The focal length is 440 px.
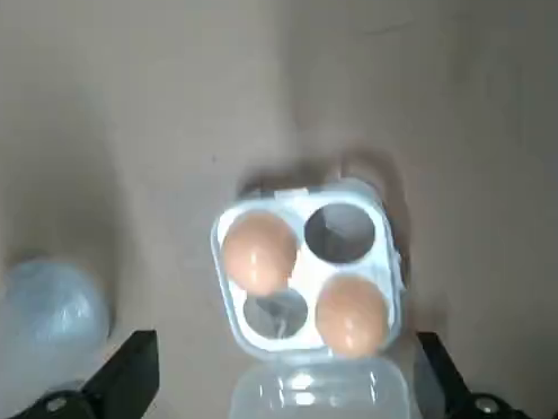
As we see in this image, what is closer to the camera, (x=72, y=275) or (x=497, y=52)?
(x=497, y=52)

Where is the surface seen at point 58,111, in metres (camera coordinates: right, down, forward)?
(-0.141, -0.063, 0.287)

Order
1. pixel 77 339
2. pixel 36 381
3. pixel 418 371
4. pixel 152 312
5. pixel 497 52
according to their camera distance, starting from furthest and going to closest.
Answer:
1. pixel 152 312
2. pixel 77 339
3. pixel 36 381
4. pixel 497 52
5. pixel 418 371

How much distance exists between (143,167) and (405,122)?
0.167m

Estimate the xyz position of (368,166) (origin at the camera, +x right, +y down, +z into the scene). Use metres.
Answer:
(0.054, -0.026, 0.260)

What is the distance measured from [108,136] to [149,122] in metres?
0.030

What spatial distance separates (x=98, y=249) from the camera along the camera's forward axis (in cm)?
31.6

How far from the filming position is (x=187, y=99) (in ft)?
0.881

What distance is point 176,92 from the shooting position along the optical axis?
0.268 metres

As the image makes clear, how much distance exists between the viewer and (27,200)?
314 mm

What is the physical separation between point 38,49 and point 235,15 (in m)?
0.127

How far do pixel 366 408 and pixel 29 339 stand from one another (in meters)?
0.205

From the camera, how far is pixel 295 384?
28.6cm

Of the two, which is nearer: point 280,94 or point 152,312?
point 280,94

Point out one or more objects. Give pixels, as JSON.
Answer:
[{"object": "clear carton", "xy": [338, 235]}]

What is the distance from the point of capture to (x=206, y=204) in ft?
0.949

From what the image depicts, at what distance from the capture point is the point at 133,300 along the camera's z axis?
0.326m

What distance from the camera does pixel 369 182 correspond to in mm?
263
